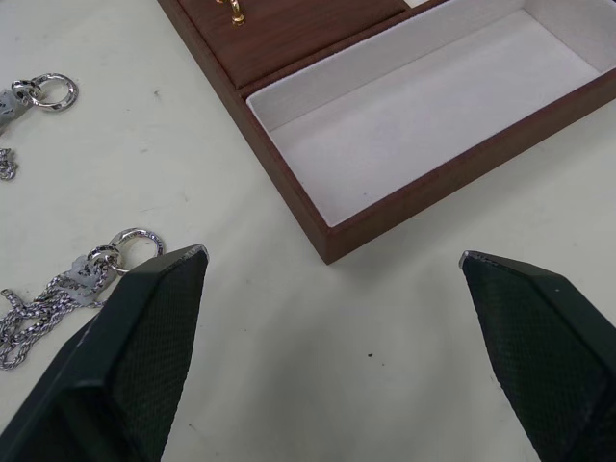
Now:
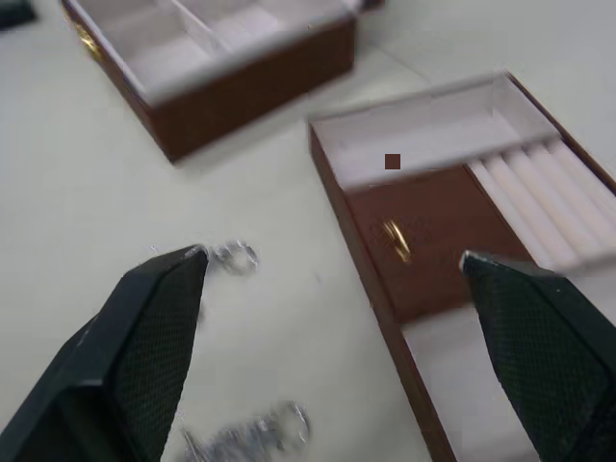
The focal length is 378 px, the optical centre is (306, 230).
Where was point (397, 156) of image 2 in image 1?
out of view
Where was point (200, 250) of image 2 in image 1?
on the gripper
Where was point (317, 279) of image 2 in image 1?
[157, 94]
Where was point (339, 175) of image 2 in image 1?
out of view
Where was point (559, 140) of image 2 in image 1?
out of view
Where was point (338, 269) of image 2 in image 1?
[181, 77]
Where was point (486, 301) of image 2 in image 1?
on the gripper
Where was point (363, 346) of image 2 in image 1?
[221, 148]
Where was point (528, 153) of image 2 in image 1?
out of view
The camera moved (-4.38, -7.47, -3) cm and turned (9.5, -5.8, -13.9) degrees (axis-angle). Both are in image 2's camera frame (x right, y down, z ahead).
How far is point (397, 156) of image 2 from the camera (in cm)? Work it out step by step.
Match in image 1: out of view, so can't triangulate
Estimated depth: about 26.4 cm
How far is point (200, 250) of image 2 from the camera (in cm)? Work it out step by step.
Match in image 1: it moves with the camera, so can't triangulate
Estimated depth: about 9.2 cm
